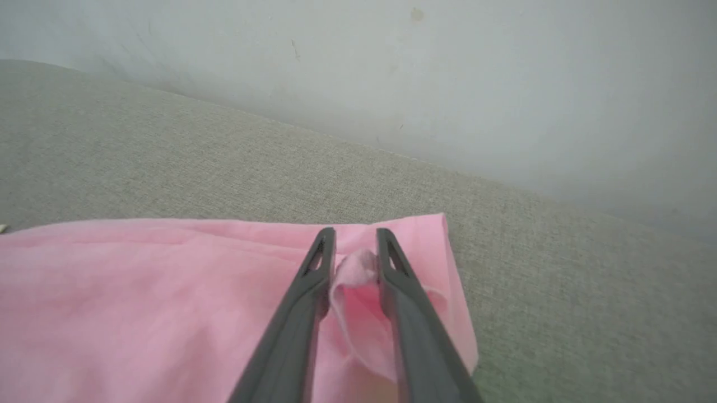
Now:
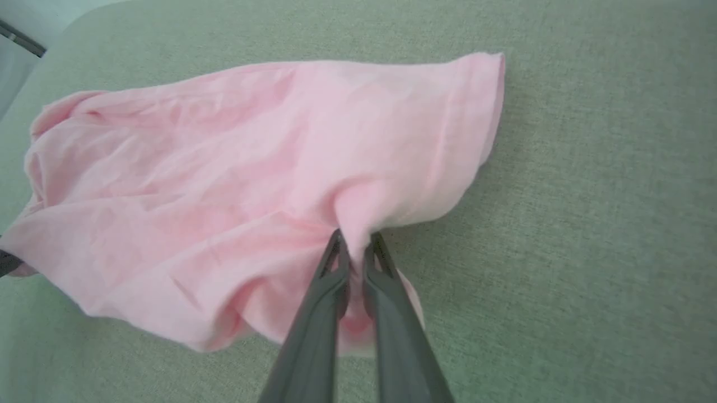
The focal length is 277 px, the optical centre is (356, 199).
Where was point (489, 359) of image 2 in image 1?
out of view
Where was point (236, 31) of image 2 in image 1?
[128, 151]
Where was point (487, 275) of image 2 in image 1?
out of view
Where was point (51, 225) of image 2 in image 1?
out of view
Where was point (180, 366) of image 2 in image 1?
out of view
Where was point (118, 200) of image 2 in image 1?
out of view
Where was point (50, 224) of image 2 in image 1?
out of view
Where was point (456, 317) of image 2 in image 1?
out of view
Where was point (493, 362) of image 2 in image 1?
out of view
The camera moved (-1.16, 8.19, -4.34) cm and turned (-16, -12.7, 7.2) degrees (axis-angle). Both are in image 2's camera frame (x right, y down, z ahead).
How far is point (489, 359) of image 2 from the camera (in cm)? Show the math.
In image 1: out of view, so can't triangulate
Depth ≈ 11.1 cm
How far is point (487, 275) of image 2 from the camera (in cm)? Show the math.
In image 1: out of view, so can't triangulate
Depth ≈ 12.2 cm
